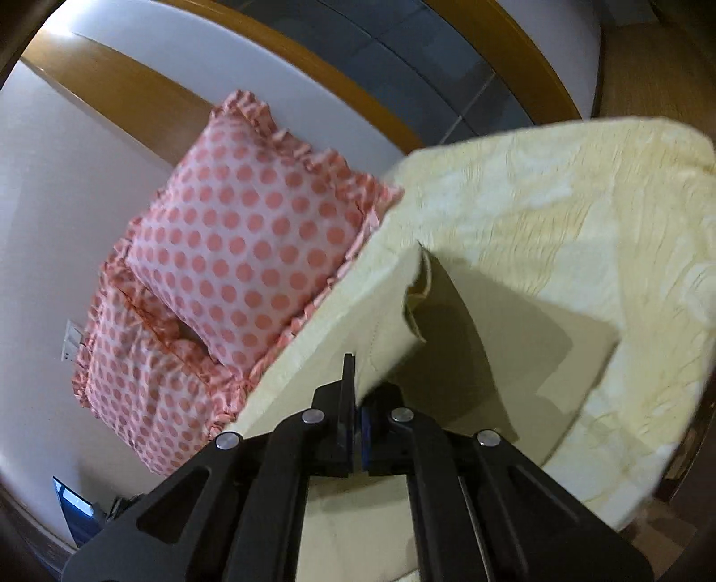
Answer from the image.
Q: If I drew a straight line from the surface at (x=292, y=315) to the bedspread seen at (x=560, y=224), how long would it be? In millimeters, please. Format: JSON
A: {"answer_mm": 374}
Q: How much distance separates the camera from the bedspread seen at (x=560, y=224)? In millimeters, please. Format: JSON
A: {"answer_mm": 139}
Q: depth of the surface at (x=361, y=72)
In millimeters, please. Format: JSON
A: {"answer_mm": 792}
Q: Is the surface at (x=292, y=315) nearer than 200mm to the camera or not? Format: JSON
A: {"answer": false}
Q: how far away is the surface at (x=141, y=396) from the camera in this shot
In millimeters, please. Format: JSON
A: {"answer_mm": 454}
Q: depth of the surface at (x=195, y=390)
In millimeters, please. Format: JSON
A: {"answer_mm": 474}
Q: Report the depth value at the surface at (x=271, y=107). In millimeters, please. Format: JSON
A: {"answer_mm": 501}
